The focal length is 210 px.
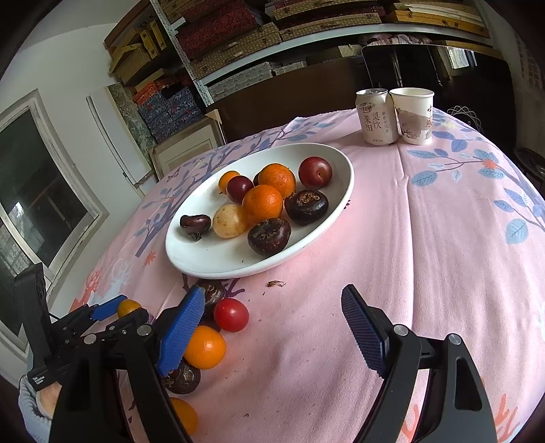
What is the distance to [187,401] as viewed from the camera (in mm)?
125

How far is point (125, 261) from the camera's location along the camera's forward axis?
341mm

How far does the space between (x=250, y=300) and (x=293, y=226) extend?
0.089 meters

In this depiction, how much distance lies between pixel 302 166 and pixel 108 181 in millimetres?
1425

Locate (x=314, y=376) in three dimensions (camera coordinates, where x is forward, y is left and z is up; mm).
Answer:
(117, -28, -98)

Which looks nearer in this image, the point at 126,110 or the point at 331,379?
the point at 331,379

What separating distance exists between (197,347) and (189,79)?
1.522 m

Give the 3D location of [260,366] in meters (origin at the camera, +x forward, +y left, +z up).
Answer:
(0.136, 0.010, -0.101)

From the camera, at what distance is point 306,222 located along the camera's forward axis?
0.681 ft

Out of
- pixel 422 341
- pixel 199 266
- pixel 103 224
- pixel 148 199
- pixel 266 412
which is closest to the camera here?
pixel 422 341

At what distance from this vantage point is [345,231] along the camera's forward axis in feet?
0.653

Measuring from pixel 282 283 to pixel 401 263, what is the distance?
0.106 m

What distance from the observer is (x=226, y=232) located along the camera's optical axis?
231 millimetres

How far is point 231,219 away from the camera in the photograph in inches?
8.99

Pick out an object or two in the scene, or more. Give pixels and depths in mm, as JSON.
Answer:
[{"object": "paper cup", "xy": [414, 116], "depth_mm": 218}, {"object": "drink can", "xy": [376, 118], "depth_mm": 258}, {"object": "red tomato", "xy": [232, 314], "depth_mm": 153}]

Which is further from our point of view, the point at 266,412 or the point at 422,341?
the point at 266,412

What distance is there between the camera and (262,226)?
204mm

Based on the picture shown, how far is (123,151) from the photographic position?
113.0cm
